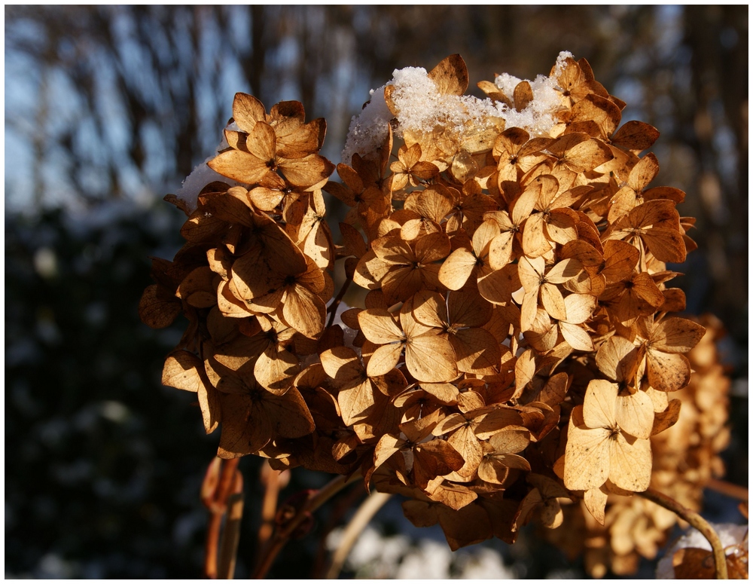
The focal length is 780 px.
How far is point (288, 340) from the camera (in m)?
0.189
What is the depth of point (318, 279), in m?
0.183
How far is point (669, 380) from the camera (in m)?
0.195
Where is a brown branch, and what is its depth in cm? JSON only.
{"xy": [216, 506], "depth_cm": 25.4}
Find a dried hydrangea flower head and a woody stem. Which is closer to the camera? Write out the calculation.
Dried hydrangea flower head: at (449, 305), depth ≈ 18.7 cm
Woody stem: at (297, 521), depth ≈ 25.2 cm
Compare the depths: 18.7 < 25.2
Closer to the camera: dried hydrangea flower head
